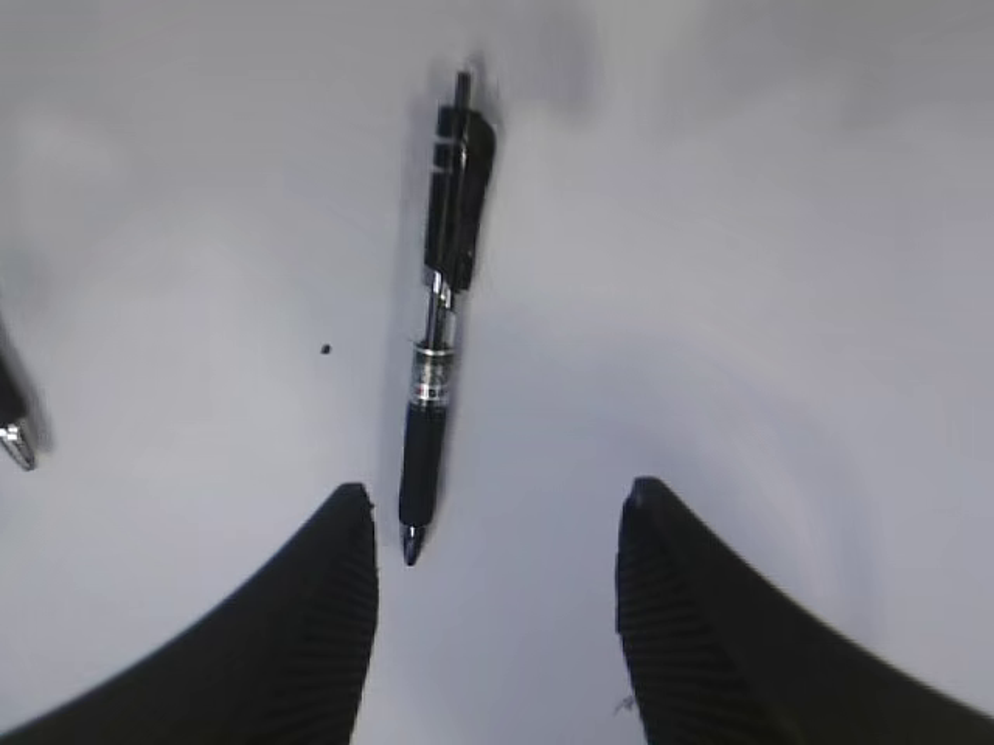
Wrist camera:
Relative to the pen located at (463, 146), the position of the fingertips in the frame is lower.
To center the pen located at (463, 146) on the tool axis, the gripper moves 0.5 cm to the left and 3.7 cm up.
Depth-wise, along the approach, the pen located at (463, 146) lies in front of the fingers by 10.4 cm.
